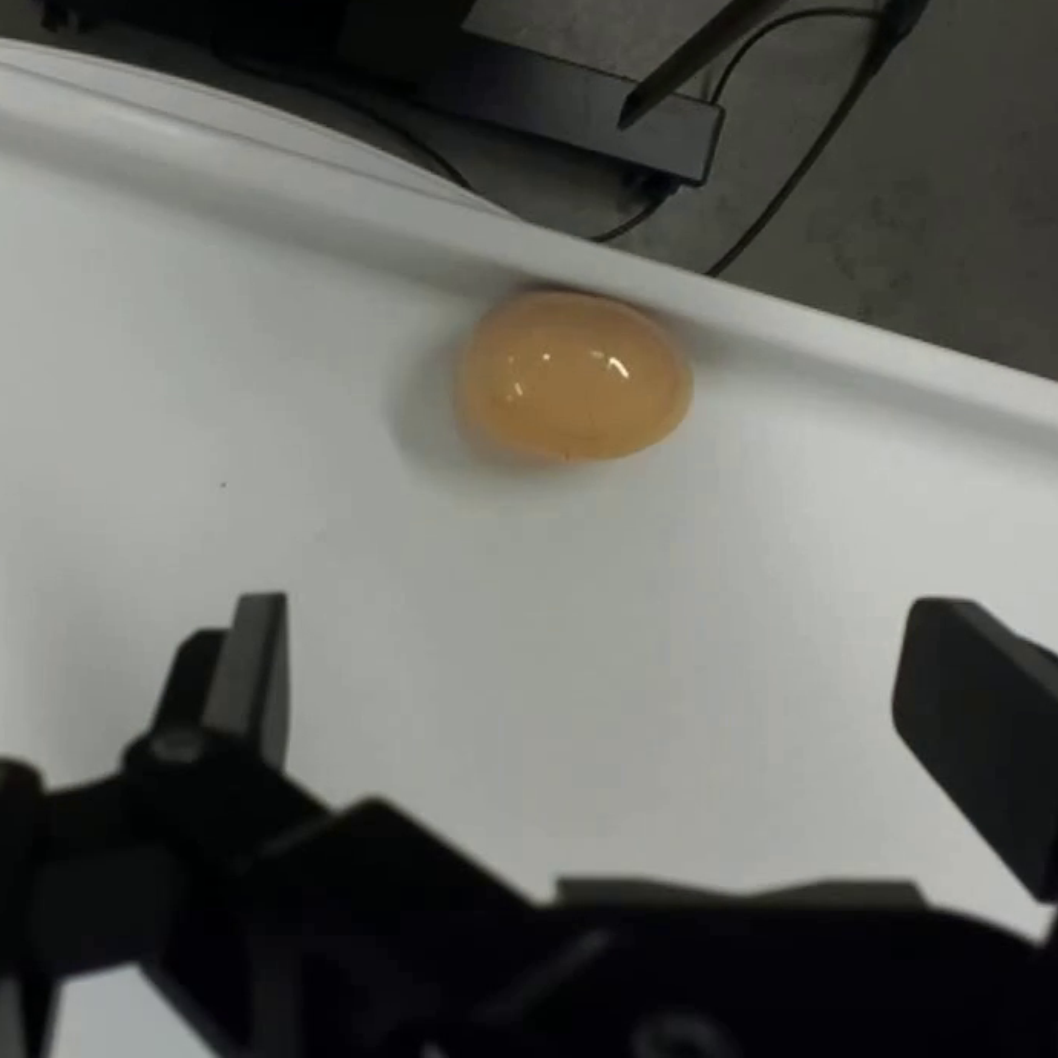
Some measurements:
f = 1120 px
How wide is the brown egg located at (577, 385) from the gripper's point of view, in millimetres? For the brown egg located at (577, 385), the width is 64 mm.
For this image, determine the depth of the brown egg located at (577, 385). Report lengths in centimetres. From the viewpoint of this photo, the brown egg located at (577, 385) is 30.5 cm away.
